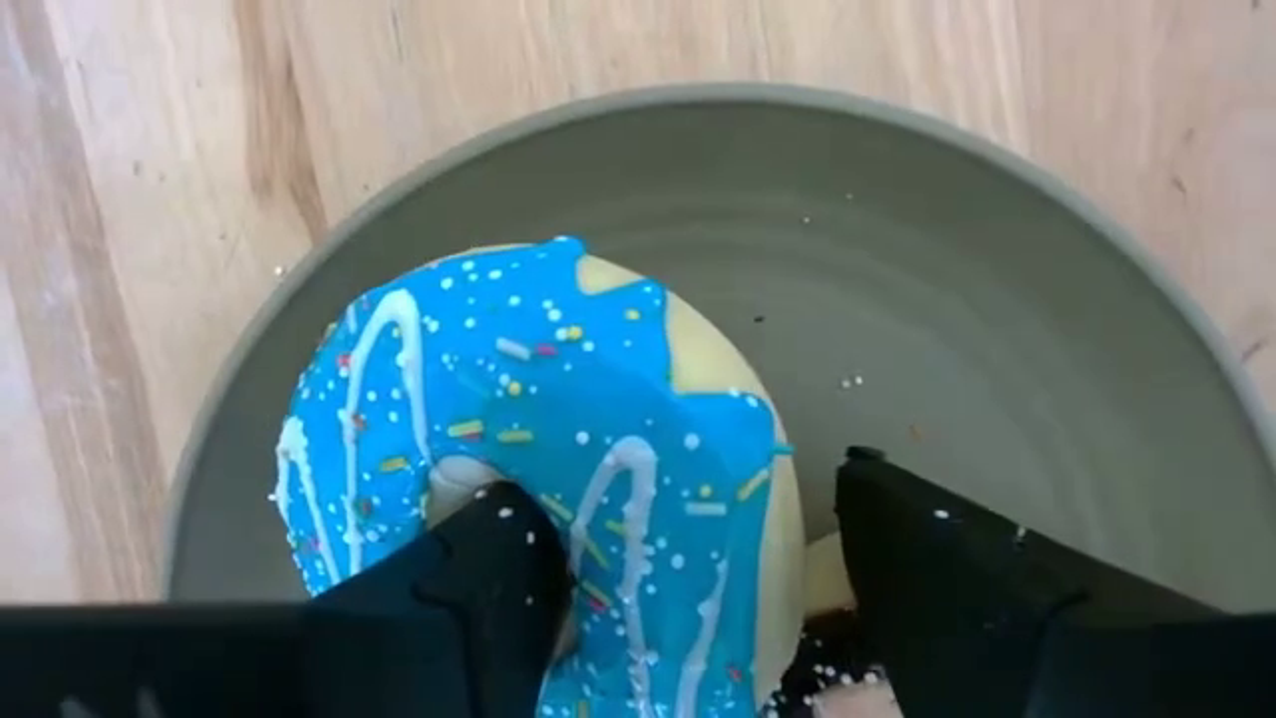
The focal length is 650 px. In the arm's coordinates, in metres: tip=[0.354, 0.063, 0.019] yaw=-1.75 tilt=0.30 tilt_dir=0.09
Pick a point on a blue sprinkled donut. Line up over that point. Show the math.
Blue sprinkled donut: at (549, 469)
Going straight down, the gripper lands at: (703, 471)
Gap right in the image ≈ -0.020 m
Gap up in the image ≈ 0.006 m
Image right, in the arm's axes = (cos(yaw), sin(yaw)) = (cos(-1.75), sin(-1.75)) = (-0.178, -0.984)
Image up, in the arm's axes = (-sin(yaw), cos(yaw)) = (0.984, -0.178)
Move = gap right × image right + gap up × image up = -0.020 × (-0.178, -0.984) + 0.006 × (0.984, -0.178) = (0.009, 0.019) m
Target = tip + move = (0.354, 0.063) + (0.009, 0.019) = (0.363, 0.082) m
Length of the move = √(0.009² + 0.019²) = 0.021 m
Lined up to begin with (within 0.02 m)? 0.021 ≥ 0.02, so no
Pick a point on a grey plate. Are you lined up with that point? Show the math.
Grey plate: at (957, 260)
Going straight down, the gripper lands at: (703, 471)
Gap right in the image ≈ 0.046 m
Gap up in the image ≈ 0.037 m
Image right, in the arm's axes = (cos(yaw), sin(yaw)) = (cos(-1.75), sin(-1.75)) = (-0.178, -0.984)
Image up, in the arm's axes = (-sin(yaw), cos(yaw)) = (0.984, -0.178)
Move = gap right × image right + gap up × image up = 0.046 × (-0.178, -0.984) + 0.037 × (0.984, -0.178) = (0.028, -0.052) m
Target = tip + move = (0.354, 0.063) + (0.028, -0.052) = (0.382, 0.011) m
Length of the move = √(0.028² + (-0.052)²) = 0.059 m
Lined up (within 0.02 m)? 0.059 ≥ 0.02, so no
